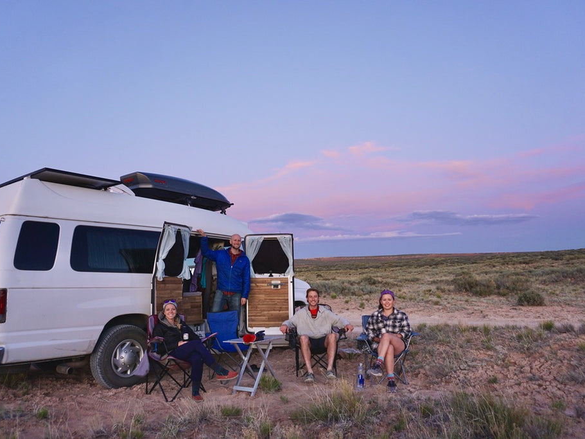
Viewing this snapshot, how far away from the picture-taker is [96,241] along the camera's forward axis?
19.1 ft

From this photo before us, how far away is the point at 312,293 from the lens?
6.52 meters

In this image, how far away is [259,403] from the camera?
5.06 meters

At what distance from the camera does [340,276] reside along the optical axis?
35349 mm

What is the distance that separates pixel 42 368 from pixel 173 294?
1819mm

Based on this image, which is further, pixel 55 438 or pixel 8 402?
pixel 8 402

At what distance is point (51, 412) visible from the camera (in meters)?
4.82

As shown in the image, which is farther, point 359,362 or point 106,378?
point 359,362

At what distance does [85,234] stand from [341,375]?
3911 mm

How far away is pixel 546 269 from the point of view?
26138mm

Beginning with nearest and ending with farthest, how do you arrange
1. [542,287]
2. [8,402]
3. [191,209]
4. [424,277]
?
[8,402] → [191,209] → [542,287] → [424,277]

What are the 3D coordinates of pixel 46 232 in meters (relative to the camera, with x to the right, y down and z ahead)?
(-2.81, 0.16, 5.25)

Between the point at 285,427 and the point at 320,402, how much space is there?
0.57 m

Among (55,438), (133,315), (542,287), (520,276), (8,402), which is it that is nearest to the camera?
(55,438)

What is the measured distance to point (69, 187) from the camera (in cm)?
570

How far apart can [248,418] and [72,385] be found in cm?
297

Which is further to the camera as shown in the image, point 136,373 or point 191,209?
point 191,209

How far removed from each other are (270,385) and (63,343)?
97.4 inches

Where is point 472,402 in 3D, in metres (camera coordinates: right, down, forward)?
(1.65, 1.68, 4.33)

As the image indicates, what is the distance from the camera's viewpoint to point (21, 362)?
485cm

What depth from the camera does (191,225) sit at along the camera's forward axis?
7.48 m

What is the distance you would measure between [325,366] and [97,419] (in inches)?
135

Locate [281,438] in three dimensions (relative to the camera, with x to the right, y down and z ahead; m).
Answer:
(-0.09, 1.82, 3.87)
